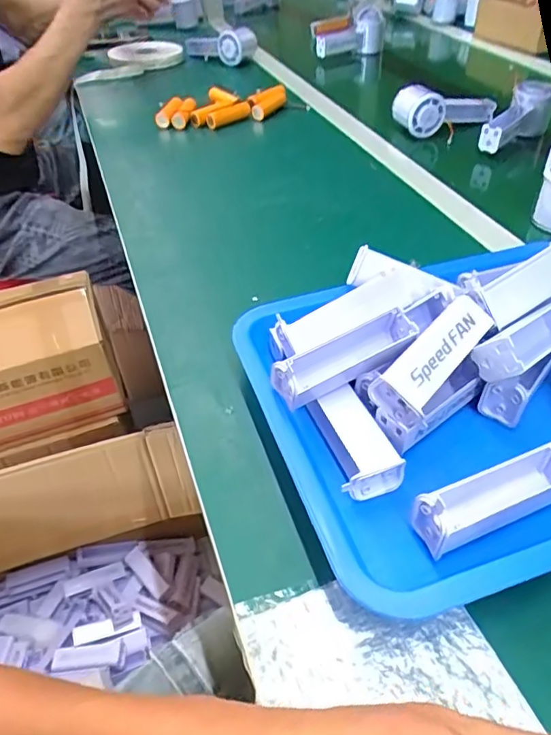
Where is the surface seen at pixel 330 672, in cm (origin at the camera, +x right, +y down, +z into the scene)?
(2.8, 15.3, 26.9)

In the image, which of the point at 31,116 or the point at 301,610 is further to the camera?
the point at 31,116

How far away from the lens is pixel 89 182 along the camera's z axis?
3.911 ft

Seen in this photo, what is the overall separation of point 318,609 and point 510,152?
761 millimetres

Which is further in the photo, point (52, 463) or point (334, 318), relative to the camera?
point (52, 463)

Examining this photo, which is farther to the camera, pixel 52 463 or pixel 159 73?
pixel 159 73

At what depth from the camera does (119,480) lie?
2.652ft

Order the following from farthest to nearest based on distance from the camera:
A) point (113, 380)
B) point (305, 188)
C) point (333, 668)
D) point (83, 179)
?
1. point (83, 179)
2. point (113, 380)
3. point (305, 188)
4. point (333, 668)

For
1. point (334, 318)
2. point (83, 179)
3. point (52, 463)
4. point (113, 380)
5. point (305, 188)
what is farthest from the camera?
point (83, 179)

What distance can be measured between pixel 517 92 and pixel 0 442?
950 millimetres

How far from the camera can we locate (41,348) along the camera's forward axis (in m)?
0.78

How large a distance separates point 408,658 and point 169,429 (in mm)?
571

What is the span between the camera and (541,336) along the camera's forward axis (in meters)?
0.39

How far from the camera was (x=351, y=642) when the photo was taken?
278 millimetres

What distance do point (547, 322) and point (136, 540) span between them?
804mm

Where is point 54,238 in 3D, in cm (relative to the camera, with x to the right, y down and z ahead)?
(-41.2, -24.0, 99.7)

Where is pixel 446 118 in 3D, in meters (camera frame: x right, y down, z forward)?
(0.262, -0.380, 0.819)

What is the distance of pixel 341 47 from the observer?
1.34 metres

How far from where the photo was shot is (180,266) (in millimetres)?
550

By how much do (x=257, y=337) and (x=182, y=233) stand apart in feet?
0.72

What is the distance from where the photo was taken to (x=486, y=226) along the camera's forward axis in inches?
40.35

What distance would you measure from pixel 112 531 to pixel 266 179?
592 mm

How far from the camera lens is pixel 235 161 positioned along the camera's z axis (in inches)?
27.59
